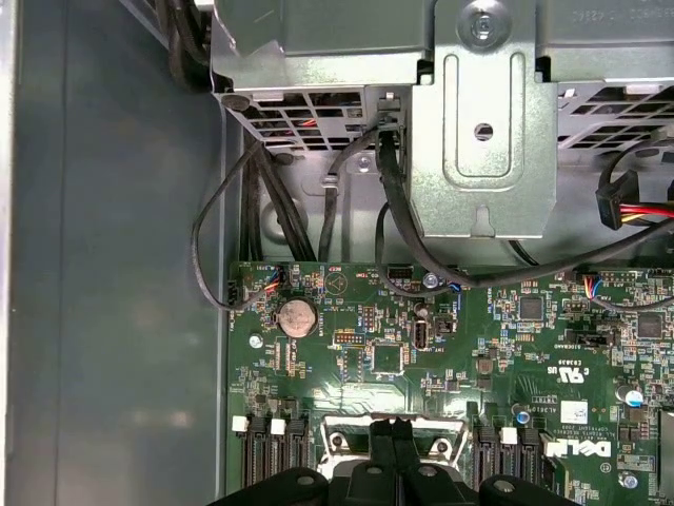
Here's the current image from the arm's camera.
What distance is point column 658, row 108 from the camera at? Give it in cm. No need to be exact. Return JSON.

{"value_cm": 16}

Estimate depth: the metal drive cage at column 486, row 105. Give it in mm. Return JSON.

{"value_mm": 140}

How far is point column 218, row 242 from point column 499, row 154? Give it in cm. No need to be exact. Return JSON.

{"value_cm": 15}

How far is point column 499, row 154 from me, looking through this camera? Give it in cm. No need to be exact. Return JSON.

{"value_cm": 14}

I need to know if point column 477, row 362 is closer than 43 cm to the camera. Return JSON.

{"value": true}

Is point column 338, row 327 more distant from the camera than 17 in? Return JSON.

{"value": false}

